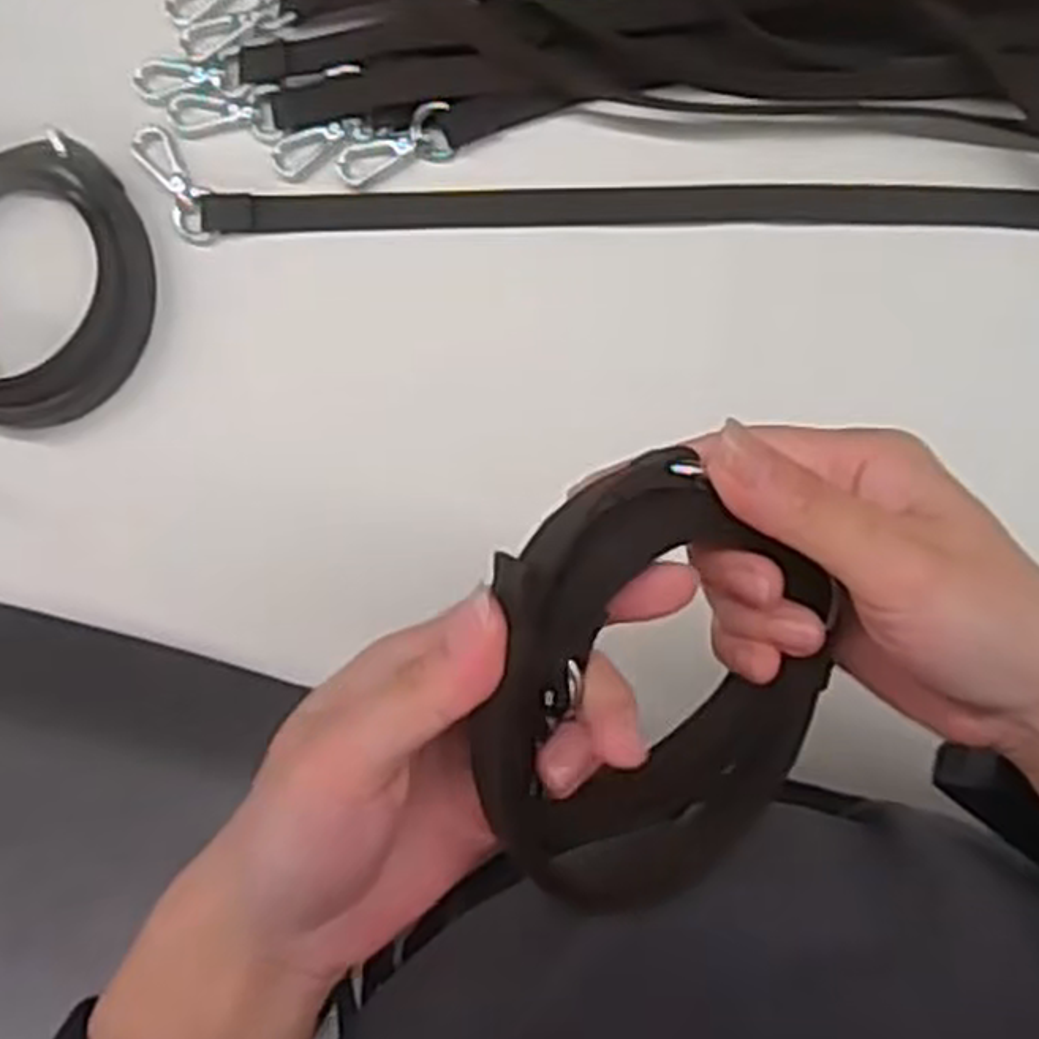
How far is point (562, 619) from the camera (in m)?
0.304
